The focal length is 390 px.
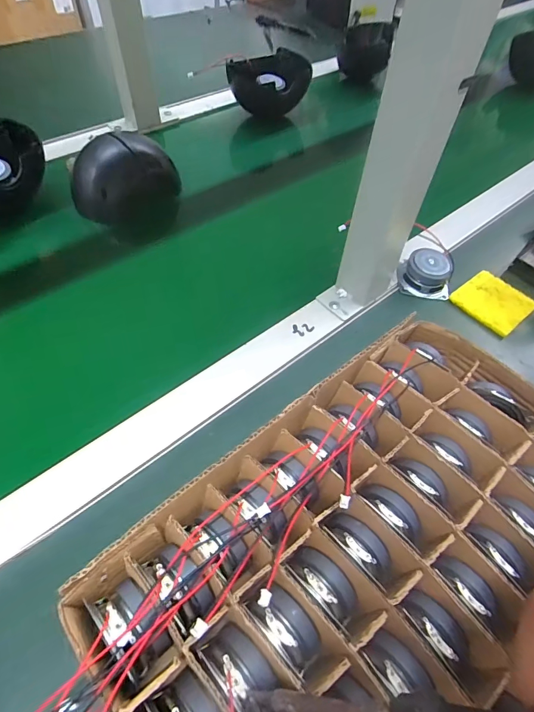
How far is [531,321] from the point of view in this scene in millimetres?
393

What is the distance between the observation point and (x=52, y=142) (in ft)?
1.76

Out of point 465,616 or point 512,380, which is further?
point 512,380

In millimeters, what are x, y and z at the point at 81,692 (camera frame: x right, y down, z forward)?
(-83, 150, 176)

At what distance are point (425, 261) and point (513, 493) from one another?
0.767 ft

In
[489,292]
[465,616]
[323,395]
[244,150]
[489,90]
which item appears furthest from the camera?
[489,90]

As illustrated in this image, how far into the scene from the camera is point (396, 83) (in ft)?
0.82

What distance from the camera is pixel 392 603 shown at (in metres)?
0.20

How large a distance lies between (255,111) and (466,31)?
462 mm

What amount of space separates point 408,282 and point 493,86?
28.08 inches

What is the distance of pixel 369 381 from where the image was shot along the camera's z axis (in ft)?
0.96

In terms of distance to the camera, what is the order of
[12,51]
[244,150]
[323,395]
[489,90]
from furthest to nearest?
[489,90] → [12,51] → [244,150] → [323,395]

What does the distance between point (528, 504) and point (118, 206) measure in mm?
475

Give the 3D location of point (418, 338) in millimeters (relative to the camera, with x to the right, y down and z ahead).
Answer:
(128, -15, 328)

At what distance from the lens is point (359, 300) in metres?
0.39

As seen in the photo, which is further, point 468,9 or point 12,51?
point 12,51

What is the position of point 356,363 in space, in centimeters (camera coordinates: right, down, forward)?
(6.6, 0.5, 28.6)

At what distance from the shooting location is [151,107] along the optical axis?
22.40 inches

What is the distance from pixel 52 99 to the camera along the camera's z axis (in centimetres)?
65.2

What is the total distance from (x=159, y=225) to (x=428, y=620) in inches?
17.83

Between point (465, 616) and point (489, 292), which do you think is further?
point (489, 292)

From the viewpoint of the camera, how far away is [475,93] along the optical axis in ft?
2.80

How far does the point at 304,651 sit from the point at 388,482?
10.3 cm
